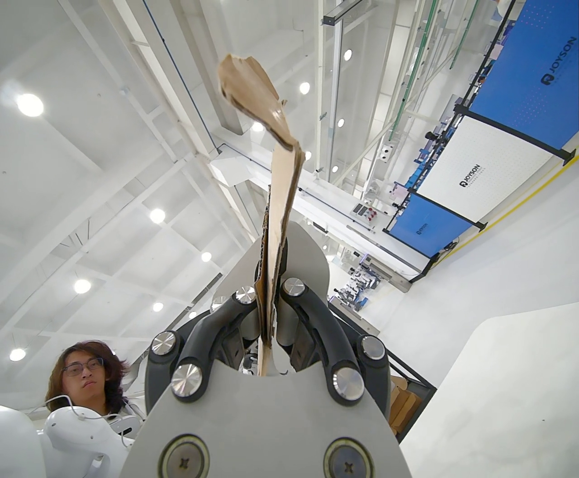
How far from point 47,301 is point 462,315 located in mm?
4949

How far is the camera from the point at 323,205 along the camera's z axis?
3.851 metres

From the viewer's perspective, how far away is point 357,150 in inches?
233.63

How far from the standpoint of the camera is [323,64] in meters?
3.654

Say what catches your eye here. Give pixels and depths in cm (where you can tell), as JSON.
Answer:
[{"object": "smaller blue panel", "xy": [430, 224], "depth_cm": 341.5}, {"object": "big blue wall panel", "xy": [531, 63]}, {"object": "white perforated panel", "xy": [494, 158], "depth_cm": 221.0}]

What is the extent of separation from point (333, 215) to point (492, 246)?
2131 millimetres

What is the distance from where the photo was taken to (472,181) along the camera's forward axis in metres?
2.538

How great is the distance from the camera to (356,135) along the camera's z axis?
571.6cm

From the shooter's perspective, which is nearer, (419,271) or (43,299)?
(43,299)

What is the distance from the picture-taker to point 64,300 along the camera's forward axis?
3067mm

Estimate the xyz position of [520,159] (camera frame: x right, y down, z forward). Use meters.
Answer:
(2.422, -0.788, 2.040)

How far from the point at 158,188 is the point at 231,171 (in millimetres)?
1134

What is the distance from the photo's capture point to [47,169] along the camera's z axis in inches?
85.52

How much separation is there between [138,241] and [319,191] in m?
3.067

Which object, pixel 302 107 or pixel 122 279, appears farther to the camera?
pixel 302 107

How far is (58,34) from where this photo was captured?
5.631 feet

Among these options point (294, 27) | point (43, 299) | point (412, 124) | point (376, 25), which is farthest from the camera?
point (412, 124)

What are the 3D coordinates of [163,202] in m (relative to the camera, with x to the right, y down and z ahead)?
(-1.860, -0.535, 3.468)
